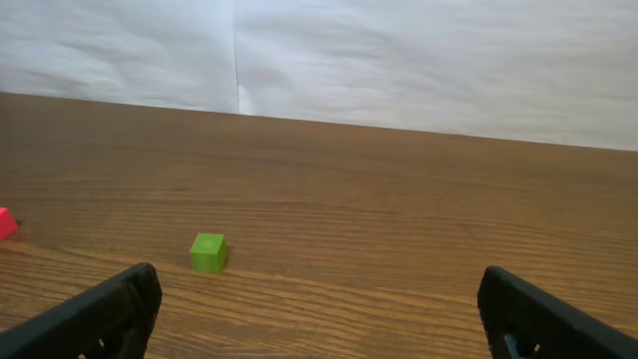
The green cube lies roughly 24 cm from the fingertips.
